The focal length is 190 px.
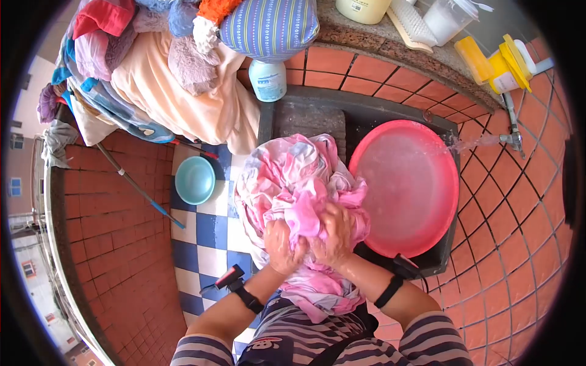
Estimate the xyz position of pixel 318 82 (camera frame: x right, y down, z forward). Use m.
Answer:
(0.073, -0.274, 0.456)

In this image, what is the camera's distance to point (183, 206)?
4.120 ft

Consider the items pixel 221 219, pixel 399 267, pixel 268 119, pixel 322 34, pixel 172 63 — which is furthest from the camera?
pixel 221 219

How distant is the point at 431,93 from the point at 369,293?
529 mm

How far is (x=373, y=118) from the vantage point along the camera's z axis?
51.3cm

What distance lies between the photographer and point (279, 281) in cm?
35.5

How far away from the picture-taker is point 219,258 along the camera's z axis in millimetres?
1696

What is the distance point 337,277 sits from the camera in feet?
1.227

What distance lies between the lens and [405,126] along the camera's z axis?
1.648 ft

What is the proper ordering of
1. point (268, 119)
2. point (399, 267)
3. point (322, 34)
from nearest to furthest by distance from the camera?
point (322, 34) < point (399, 267) < point (268, 119)

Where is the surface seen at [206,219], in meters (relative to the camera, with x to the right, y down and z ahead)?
(-0.600, 0.262, 1.210)

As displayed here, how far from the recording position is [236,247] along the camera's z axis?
47.31 inches

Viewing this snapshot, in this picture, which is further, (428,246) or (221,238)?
(221,238)

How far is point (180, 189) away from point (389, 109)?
1243 mm

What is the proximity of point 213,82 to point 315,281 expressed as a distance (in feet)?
1.480

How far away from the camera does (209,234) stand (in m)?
1.194

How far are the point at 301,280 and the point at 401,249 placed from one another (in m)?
0.359

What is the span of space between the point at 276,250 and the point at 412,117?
544mm

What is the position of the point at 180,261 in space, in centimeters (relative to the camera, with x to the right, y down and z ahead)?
(-82.5, 58.8, 112.7)

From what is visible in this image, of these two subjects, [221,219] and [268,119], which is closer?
[268,119]

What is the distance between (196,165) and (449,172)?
1.358m

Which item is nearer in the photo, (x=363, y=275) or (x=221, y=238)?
(x=363, y=275)

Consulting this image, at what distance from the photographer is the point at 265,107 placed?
46.9cm
